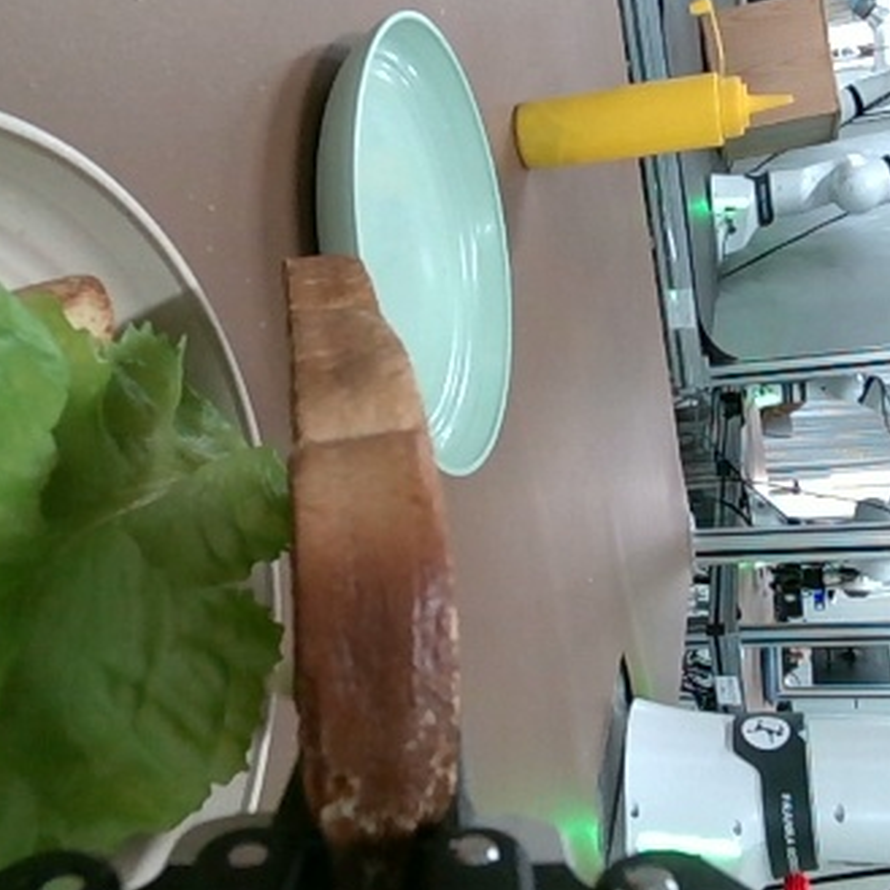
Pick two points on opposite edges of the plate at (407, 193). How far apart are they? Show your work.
True size ~ 19.0 cm
Edges: (378, 30), (453, 475)
Size in the image = sqrt((453 - 378)**2 + (475 - 30)**2) = 451 px
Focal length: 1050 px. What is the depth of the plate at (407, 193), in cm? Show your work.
Distance from the camera = focal length * true size / size in the image = 1050 * 19.0 / 451 = 44.2 cm
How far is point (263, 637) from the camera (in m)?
0.177
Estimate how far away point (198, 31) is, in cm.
32.9
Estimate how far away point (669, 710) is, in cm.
88.6
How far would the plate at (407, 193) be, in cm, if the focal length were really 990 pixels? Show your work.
Distance from the camera = focal length * true size / size in the image = 990 * 19.0 / 451 = 41.7 cm
